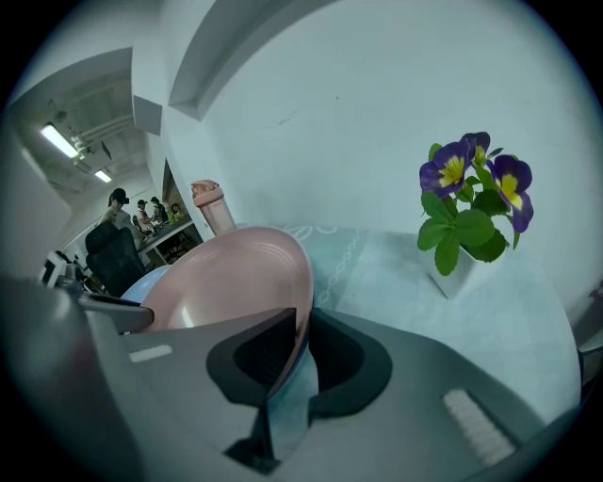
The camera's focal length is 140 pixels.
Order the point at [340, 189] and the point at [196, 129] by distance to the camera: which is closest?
point at [340, 189]
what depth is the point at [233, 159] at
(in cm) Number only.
56.2
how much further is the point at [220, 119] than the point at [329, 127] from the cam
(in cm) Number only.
17.5
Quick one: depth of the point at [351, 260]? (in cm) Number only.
20.4
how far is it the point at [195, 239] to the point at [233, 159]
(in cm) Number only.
264.0
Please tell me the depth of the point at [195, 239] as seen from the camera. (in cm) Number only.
242.1
